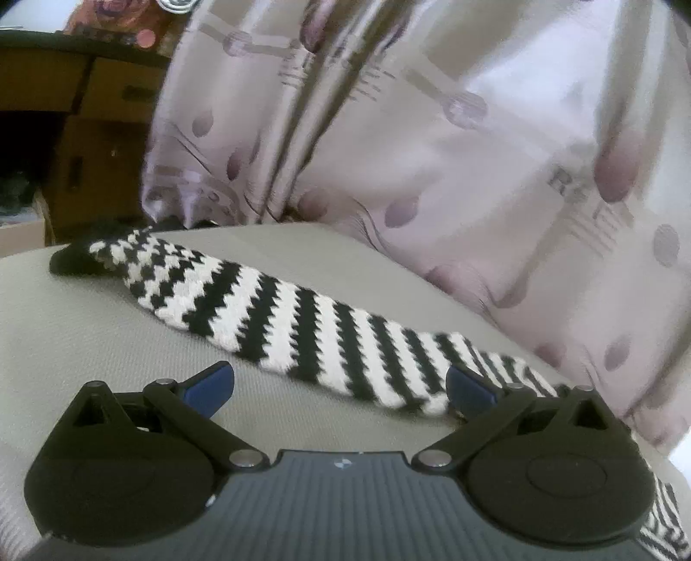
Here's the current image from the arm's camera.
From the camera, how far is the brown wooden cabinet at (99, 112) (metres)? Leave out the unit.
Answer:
0.48
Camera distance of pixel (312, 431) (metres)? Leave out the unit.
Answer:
0.19
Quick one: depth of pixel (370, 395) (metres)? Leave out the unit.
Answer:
0.22
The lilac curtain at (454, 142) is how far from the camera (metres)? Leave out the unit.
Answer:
0.49
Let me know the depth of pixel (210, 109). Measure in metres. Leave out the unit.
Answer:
0.65
